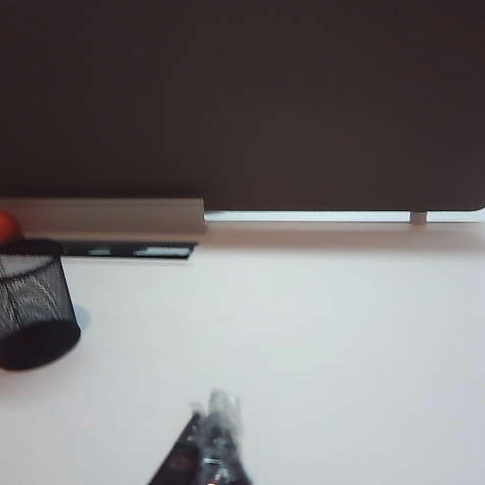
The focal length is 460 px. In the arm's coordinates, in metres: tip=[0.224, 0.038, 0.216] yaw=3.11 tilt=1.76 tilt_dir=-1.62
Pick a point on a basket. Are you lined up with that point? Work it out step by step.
Basket: pixel (20, 301)
Going straight down, the gripper lands: below the picture
Error right in the picture ≈ -0.218 m
Error up in the picture ≈ 0.298 m
Picture right, in the arm's axes = (cos(yaw), sin(yaw)) = (cos(3.11), sin(3.11)) = (-1.000, 0.032)
Picture up, in the arm's axes = (-sin(yaw), cos(yaw)) = (-0.032, -1.000)
Move = error right · picture right + error up · picture up = -0.218 · (-1.000, 0.032) + 0.298 · (-0.032, -1.000) = (0.208, -0.305) m
Target = tip + move = (0.224, 0.038) + (0.208, -0.305) = (0.432, -0.267) m
Length of the move = √(0.208² + (-0.305)²) = 0.369 m
Lined up (within 0.02 m)? 0.369 ≥ 0.02, so no
